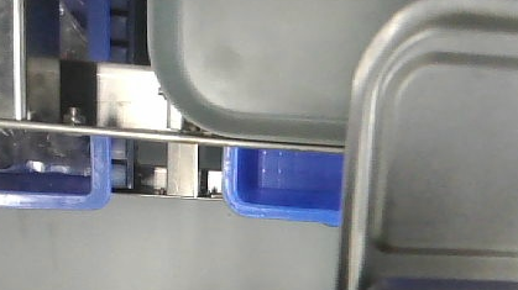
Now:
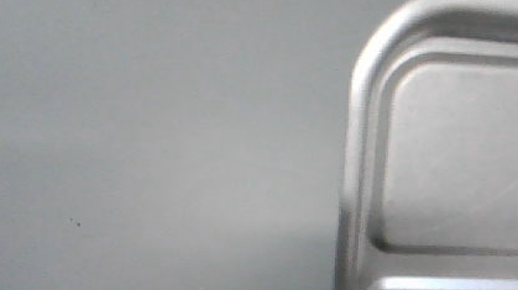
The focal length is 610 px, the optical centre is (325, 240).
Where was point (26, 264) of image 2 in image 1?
[30, 267]
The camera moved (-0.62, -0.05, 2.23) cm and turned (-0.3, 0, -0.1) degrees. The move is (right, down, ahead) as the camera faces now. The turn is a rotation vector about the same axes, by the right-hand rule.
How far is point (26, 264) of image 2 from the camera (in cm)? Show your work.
Match in image 1: (30, 267)
Lens distortion: small
Corrected for the turn = (30, 267) rotated by (0.3, 0, 0.1) degrees = (30, 263)
Shift in x = 30 − 26 = 4 px, too small to triangulate
Depth ≈ 89.6 cm
